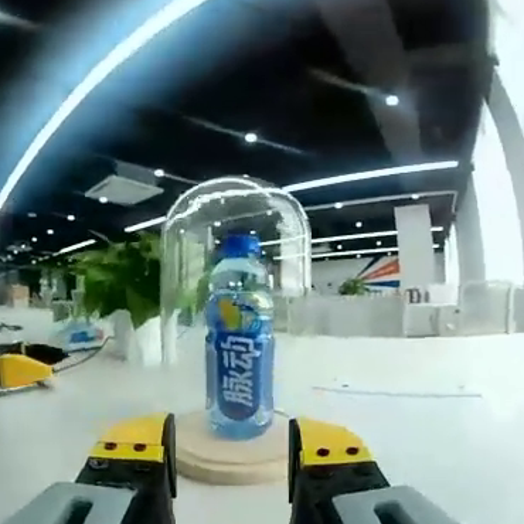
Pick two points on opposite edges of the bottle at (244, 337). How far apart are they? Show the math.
Actual size ≈ 6.3 cm
Endpoints: (207, 337), (272, 337)
Apparent size = 272 - 207 = 65 px
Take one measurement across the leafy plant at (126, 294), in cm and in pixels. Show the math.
Actual size ≈ 19.4 cm
Endpoints: (110, 243), (136, 326)
Apparent size = sqrt((136 - 110)^2 + (326 - 243)^2) = 87 px
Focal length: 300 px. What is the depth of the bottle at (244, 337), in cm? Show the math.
Distance from the camera = focal length * actual size / apparent size = 300 * 6.3 / 65 = 29.1 cm
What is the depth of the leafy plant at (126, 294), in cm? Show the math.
Distance from the camera = focal length * actual size / apparent size = 300 * 19.4 / 87 = 66.9 cm
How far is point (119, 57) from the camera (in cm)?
163.2
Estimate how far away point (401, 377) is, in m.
0.481
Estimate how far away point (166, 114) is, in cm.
285.6
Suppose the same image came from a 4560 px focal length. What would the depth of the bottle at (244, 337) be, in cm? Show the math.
Distance from the camera = focal length * actual size / apparent size = 4560 * 6.3 / 65 = 442.0 cm
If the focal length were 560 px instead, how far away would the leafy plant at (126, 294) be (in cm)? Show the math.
Distance from the camera = focal length * actual size / apparent size = 560 * 19.4 / 87 = 124.9 cm
